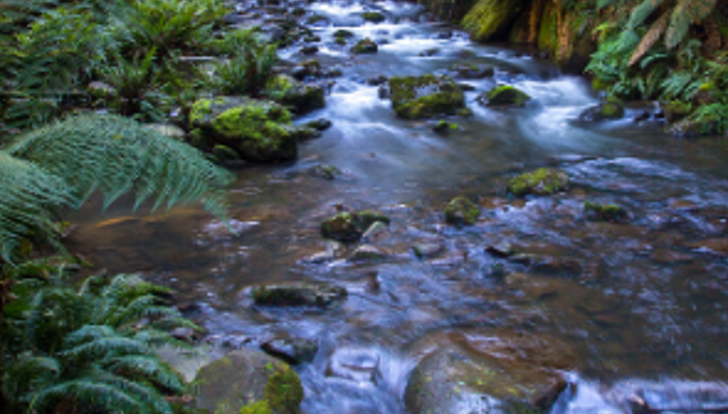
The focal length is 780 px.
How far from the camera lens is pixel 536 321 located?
424 cm

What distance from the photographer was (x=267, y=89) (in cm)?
863

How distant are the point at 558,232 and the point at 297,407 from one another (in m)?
2.66

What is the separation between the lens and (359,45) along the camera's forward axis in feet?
37.6

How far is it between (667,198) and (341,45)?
23.1 ft

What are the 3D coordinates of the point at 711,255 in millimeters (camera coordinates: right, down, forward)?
(2263, 299, 4972)

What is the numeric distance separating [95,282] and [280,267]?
1.50 m

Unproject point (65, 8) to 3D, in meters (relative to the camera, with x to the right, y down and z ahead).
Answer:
(-1.01, -0.68, 2.65)

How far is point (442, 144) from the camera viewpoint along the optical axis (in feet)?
25.0

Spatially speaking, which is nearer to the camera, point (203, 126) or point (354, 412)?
point (354, 412)

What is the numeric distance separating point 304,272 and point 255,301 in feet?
1.64

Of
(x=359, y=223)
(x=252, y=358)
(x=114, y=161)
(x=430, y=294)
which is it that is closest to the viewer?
(x=114, y=161)

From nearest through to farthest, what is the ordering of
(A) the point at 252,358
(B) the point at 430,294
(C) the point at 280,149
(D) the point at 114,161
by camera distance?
(D) the point at 114,161 → (A) the point at 252,358 → (B) the point at 430,294 → (C) the point at 280,149

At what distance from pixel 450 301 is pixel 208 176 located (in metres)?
2.67

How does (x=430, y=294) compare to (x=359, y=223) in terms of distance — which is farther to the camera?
(x=359, y=223)

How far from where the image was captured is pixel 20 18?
2.57 m

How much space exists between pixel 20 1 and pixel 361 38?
1000cm

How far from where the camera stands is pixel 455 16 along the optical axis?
44.0ft

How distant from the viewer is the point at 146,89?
7.37 meters

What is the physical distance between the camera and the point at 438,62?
1081 centimetres

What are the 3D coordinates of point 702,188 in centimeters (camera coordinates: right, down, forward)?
(273, -16, 610)

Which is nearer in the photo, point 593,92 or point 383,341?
point 383,341

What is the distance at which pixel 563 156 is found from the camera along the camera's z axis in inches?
281
